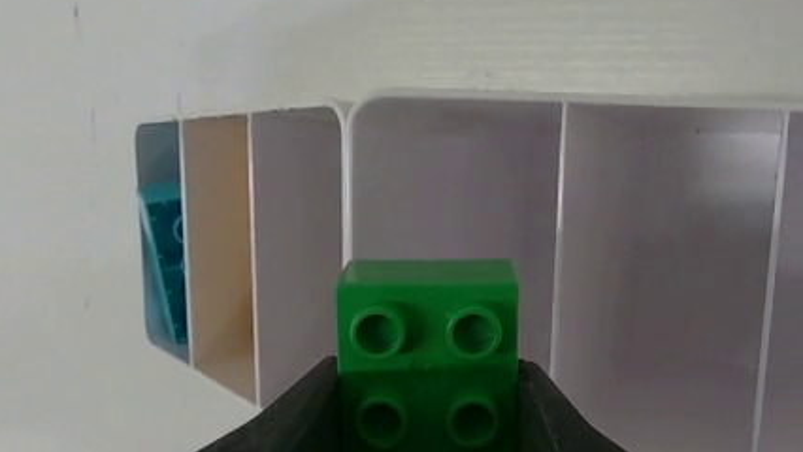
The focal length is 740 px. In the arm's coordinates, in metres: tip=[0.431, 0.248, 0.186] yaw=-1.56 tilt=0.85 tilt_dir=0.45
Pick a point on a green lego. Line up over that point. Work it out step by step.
Green lego: at (426, 373)
Spot straight below the gripper: (430, 377)
Gap right in the image ≈ 0.009 m
Gap up in the image ≈ 0.006 m
Image right, in the arm's axes = (cos(yaw), sin(yaw)) = (cos(-1.56), sin(-1.56)) = (0.011, -1.000)
Image up, in the arm's axes = (-sin(yaw), cos(yaw)) = (1.000, 0.011)
Move = gap right * image right + gap up * image up = 0.009 * (0.011, -1.000) + 0.006 * (1.000, 0.011) = (0.006, -0.009) m
New position = tip + move = (0.431, 0.248) + (0.006, -0.009) = (0.437, 0.239) m
Length of the move = sqrt(0.006^2 + (-0.009)^2) = 0.011 m
Already lined up (within 0.02 m)? 0.011 < 0.02, so yes
